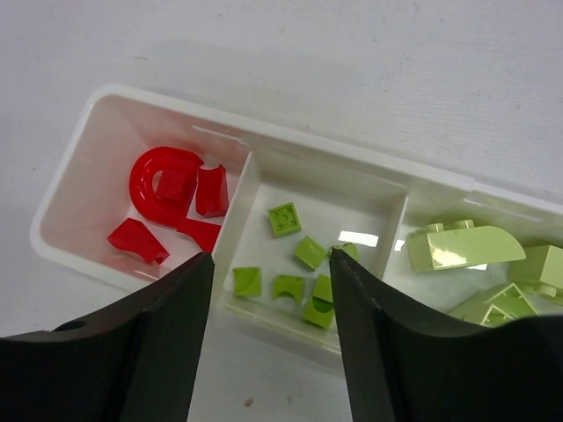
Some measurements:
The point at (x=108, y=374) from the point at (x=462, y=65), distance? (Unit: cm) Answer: 26.1 cm.
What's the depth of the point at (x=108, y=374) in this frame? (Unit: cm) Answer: 6.2 cm.
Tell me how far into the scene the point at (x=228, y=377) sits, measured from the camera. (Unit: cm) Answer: 20.9 cm.
